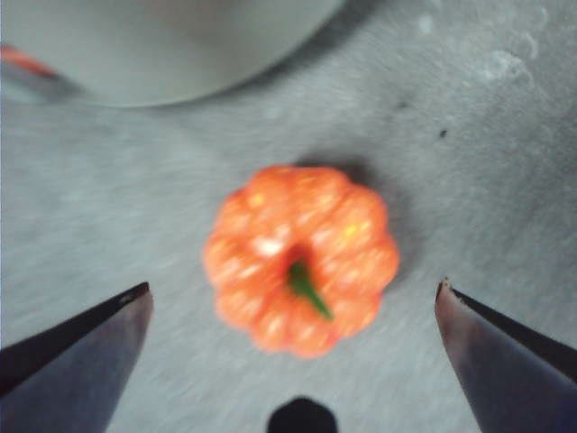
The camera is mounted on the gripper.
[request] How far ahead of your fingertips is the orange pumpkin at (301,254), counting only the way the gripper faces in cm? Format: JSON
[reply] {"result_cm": 3.3}
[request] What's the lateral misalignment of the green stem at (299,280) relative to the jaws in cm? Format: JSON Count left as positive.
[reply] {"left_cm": -0.2}
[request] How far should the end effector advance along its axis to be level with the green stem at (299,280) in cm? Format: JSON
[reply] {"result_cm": 2.9}
